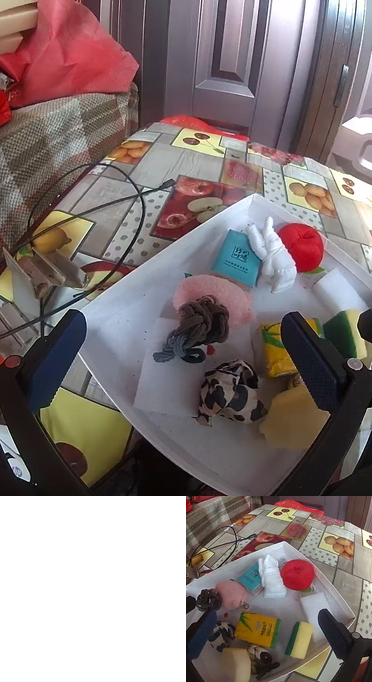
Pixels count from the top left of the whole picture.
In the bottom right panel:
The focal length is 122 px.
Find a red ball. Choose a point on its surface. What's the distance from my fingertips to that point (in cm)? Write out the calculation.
Where the fingertips would meet: pixel (268, 607), depth ≈ 12.9 cm
Red ball: pixel (297, 574), depth ≈ 22.6 cm
Forward = object depth − fingertip depth = 22.6 − 12.9 = 9.7 cm
Right of the fingertips ≈ 5.6 cm
Down from the fingertips ≈ -3.7 cm
Straight-line distance = √(forward² + right² + down²) = √(9.7² + 5.6² + (-3.7)²) = 11.8 cm
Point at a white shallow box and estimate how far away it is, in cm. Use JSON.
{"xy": [332, 586], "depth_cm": 21.2}
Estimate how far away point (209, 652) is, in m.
0.19
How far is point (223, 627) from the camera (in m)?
0.20
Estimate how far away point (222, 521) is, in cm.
53.9
